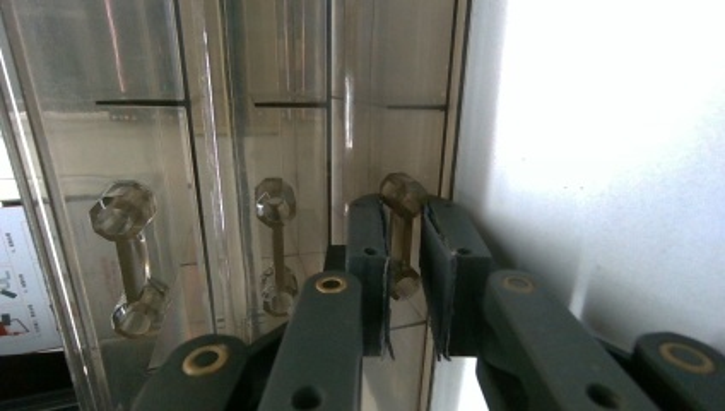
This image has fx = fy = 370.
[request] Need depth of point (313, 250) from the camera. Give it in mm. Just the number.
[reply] 87
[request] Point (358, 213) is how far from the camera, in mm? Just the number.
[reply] 84
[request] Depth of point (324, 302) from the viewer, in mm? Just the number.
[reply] 63
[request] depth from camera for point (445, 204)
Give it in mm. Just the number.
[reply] 90
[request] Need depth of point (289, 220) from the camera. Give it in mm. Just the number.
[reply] 81
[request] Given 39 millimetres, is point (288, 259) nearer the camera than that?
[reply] no
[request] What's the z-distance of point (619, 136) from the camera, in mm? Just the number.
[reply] 61
